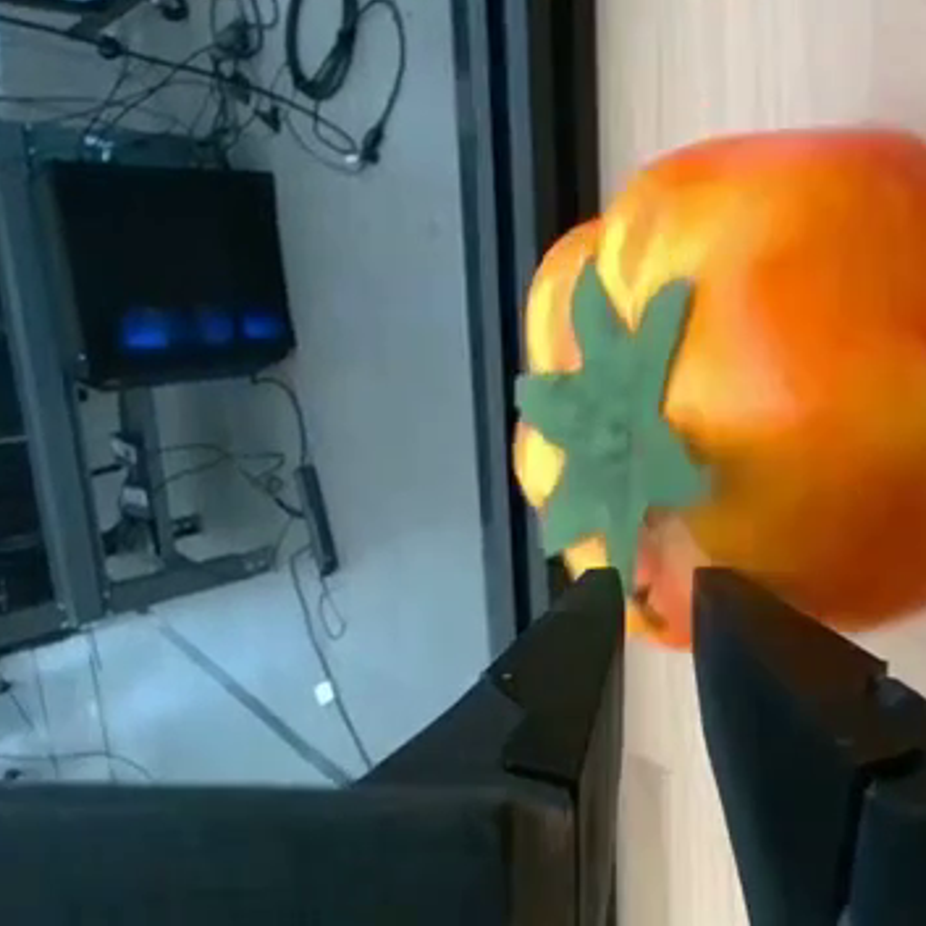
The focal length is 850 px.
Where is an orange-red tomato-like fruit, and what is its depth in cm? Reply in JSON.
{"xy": [866, 410], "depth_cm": 9.6}
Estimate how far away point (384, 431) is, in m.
1.90
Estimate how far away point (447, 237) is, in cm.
160.8
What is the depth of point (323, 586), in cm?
226.8
